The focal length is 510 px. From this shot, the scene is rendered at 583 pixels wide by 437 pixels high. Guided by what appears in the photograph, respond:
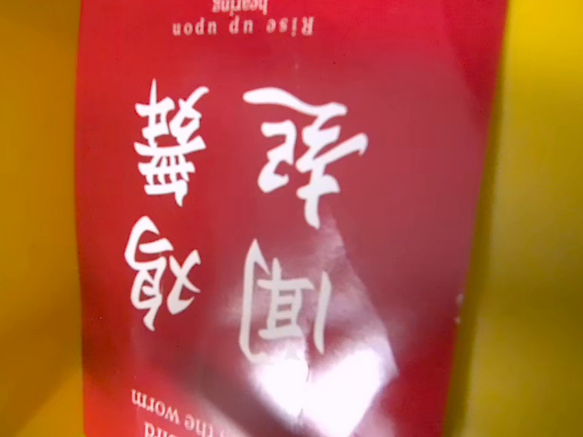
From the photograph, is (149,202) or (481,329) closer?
(481,329)

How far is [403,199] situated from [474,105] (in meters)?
0.017

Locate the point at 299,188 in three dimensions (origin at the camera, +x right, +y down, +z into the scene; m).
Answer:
(0.001, -0.005, 0.099)

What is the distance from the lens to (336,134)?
0.314 feet

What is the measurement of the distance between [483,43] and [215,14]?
49mm

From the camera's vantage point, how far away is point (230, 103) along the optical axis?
10.3cm

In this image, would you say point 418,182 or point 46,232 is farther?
point 46,232

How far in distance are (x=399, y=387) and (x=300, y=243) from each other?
0.099ft

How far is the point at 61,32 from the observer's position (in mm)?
108

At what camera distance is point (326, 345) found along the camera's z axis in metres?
0.099

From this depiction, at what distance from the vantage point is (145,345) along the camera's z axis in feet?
0.393

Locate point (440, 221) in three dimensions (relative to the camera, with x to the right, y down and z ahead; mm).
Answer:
(24, 1, 91)

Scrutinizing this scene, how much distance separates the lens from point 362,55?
93 mm

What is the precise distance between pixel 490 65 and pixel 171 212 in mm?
67

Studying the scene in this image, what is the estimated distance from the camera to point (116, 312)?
123 millimetres

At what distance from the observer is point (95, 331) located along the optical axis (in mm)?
127

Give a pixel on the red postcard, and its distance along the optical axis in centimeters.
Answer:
(278, 224), 10.1 centimeters
